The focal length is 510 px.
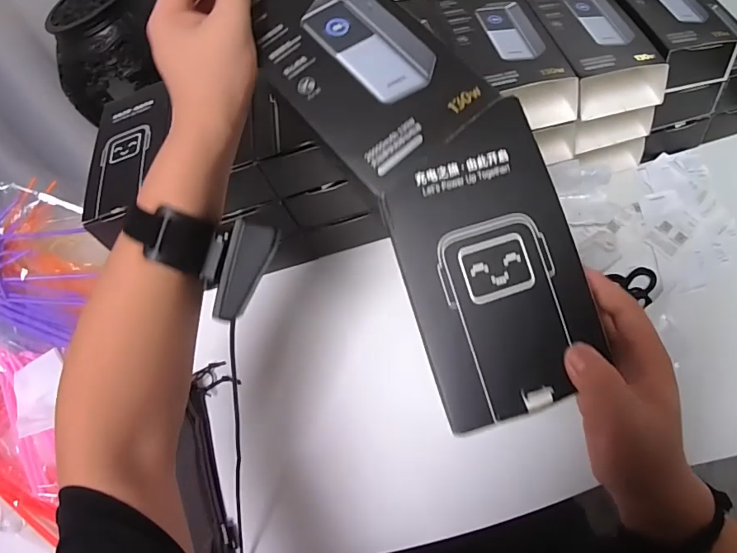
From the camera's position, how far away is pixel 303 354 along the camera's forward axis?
53.9cm

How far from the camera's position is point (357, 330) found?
540 mm

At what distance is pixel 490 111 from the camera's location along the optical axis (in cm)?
28.4

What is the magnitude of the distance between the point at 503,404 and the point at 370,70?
21.2 cm

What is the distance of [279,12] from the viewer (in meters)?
0.31

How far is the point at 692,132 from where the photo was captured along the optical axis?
20.36 inches

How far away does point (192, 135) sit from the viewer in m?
0.29

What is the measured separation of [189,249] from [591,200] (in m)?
0.44

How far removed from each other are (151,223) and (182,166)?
40mm

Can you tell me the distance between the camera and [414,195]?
0.28 metres

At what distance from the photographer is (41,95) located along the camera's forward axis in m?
1.03

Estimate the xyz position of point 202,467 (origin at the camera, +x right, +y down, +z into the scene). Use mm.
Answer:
(-176, 203, 487)

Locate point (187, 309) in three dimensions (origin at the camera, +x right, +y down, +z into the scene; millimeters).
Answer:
(-118, 24, 317)

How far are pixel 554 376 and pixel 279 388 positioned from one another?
1.089 ft

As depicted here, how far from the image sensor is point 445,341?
27.0 cm

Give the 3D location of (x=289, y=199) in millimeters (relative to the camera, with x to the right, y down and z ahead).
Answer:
(-78, -74, 490)

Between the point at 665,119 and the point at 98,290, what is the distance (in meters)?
0.57
